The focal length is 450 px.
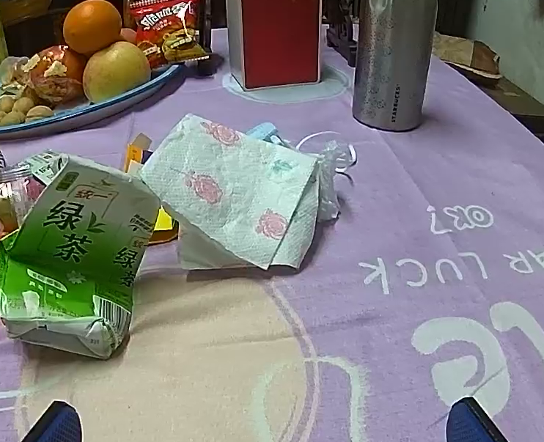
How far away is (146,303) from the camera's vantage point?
25.0 cm

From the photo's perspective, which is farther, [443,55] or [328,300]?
[443,55]

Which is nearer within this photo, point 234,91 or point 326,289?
point 326,289

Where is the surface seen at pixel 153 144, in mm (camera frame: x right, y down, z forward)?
(-109, -73, 409)

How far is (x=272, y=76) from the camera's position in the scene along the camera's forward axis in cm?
51.3

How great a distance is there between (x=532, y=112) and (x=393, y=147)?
1.070m

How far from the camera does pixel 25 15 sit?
171.0 cm

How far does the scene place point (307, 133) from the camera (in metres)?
0.419

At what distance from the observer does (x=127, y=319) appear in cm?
23.4

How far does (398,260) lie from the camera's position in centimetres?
27.6

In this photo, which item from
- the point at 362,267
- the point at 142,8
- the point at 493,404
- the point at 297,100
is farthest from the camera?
the point at 142,8

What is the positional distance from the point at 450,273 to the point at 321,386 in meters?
0.117

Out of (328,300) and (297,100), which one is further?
(297,100)

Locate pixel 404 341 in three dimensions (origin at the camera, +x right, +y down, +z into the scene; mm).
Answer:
(71, 62, 226)

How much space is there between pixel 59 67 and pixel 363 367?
460mm

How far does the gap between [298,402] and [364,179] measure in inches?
8.03

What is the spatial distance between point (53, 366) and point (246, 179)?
0.153 metres

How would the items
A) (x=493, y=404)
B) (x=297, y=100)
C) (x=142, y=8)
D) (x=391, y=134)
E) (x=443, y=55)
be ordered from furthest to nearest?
(x=443, y=55) → (x=142, y=8) → (x=297, y=100) → (x=391, y=134) → (x=493, y=404)

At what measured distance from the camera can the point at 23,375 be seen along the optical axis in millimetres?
207

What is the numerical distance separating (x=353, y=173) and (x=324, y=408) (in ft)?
0.692

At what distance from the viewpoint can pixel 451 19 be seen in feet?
5.218

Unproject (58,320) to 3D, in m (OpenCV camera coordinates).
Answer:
(-0.103, 0.046, 0.197)

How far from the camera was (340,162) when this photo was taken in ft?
1.226
